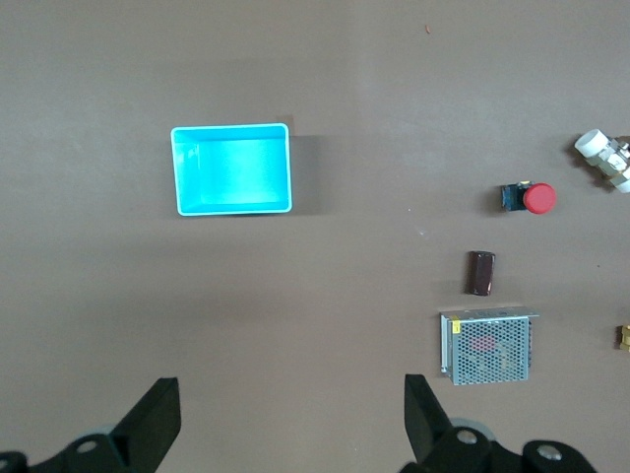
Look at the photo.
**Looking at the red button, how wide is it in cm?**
3.9cm.

